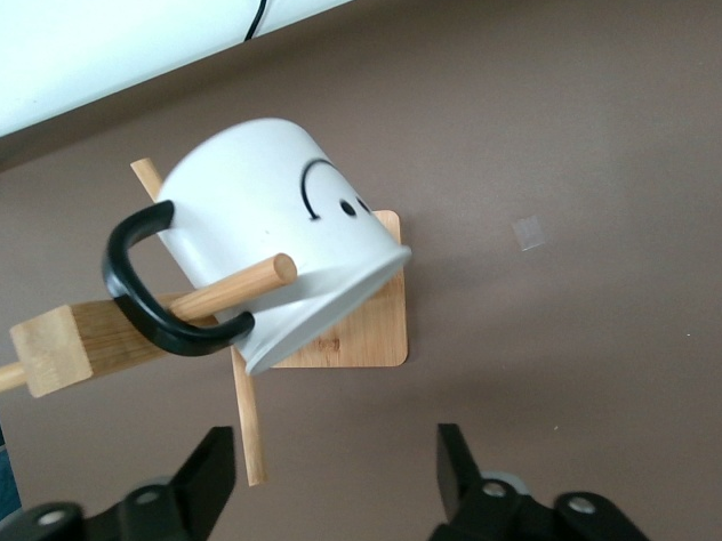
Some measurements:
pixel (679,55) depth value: 40.2 centimetres
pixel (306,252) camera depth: 17.0 centimetres
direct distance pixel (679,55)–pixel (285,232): 43.5 centimetres
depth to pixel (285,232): 17.1 centimetres
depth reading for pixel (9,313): 56.2 centimetres
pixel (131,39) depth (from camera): 50.7 centimetres
